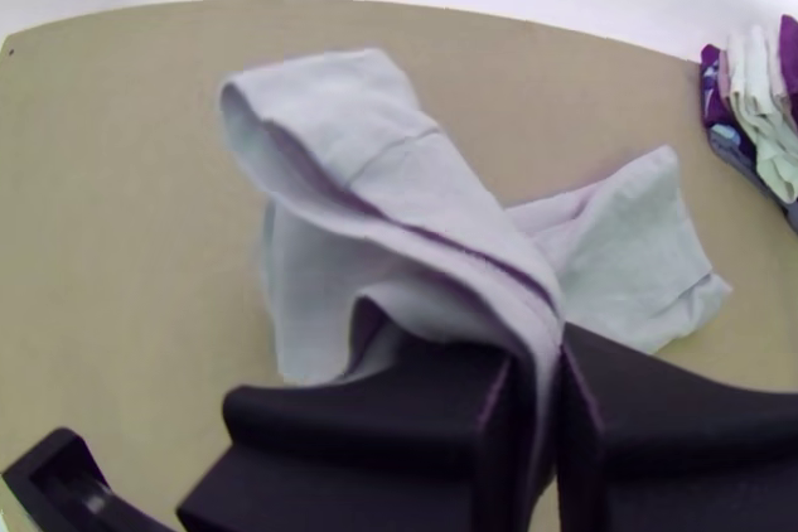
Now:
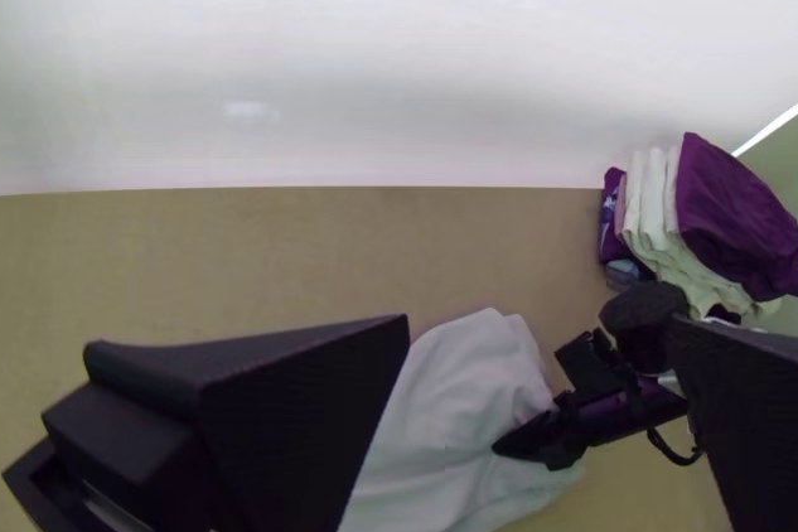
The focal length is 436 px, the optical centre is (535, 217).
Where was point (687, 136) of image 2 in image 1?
[785, 18]
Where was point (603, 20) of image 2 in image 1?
out of view
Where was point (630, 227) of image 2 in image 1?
[738, 90]
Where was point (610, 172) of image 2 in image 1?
[707, 48]
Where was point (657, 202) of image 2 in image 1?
[762, 70]
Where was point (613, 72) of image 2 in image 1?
out of view
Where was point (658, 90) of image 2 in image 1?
out of view
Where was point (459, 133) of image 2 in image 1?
out of view
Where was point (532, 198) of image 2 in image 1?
[640, 56]
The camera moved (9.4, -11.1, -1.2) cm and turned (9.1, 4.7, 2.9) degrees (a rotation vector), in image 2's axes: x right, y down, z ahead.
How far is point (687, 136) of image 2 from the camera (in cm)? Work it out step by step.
Same point in image 1: (785, 18)
Lens distortion: too large to triangulate
Depth: about 62.2 cm
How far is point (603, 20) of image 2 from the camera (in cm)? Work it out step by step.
Same point in image 1: out of view, so can't triangulate
Depth: about 46.4 cm
